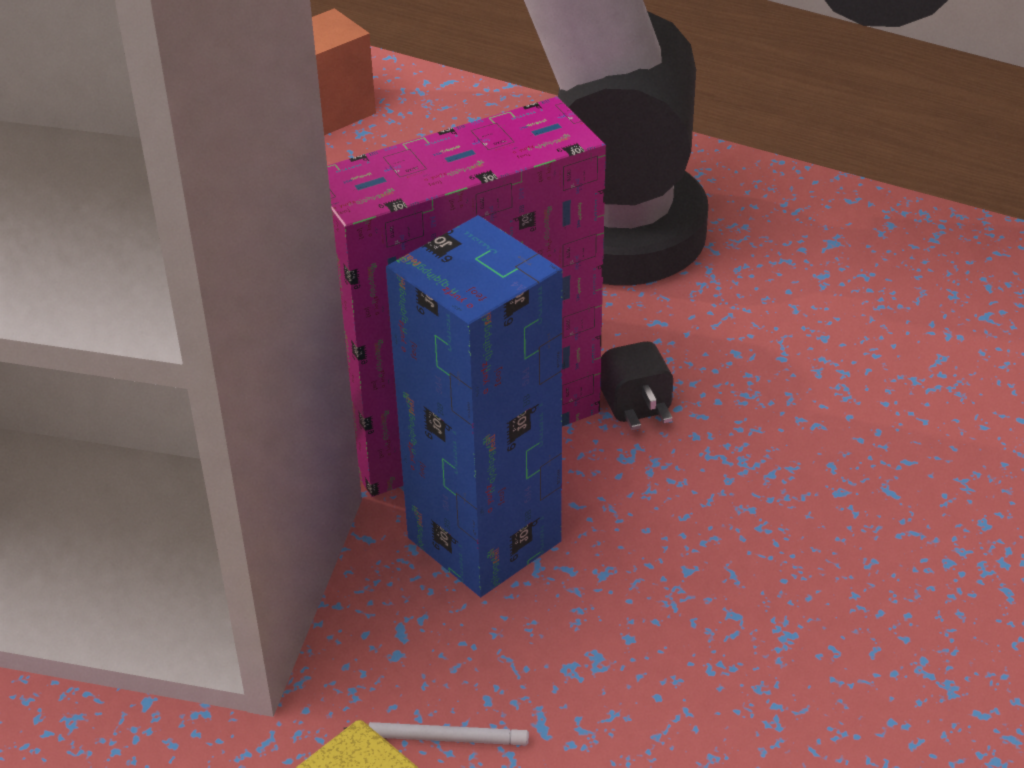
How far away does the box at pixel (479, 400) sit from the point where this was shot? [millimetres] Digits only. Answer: 967
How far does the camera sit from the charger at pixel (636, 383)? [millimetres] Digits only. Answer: 1161
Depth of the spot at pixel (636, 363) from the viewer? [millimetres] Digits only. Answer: 1168
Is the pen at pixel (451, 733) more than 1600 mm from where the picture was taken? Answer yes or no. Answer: No.
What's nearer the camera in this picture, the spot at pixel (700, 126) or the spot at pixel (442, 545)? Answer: spot at pixel (442, 545)
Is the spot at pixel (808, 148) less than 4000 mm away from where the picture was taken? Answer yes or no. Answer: Yes.
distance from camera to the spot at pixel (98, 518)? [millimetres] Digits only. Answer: 1104
